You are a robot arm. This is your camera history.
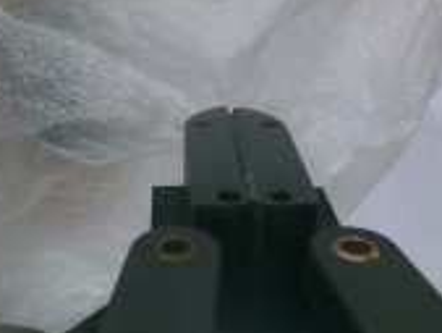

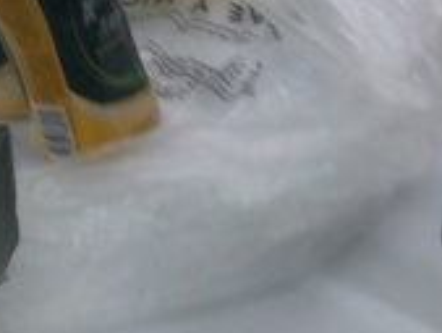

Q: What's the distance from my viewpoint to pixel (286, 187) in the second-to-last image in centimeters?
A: 8.4
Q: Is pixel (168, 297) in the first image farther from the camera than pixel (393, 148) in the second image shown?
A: No
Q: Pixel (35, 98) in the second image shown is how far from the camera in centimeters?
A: 22.0
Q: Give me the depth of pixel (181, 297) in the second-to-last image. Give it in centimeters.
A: 6.2
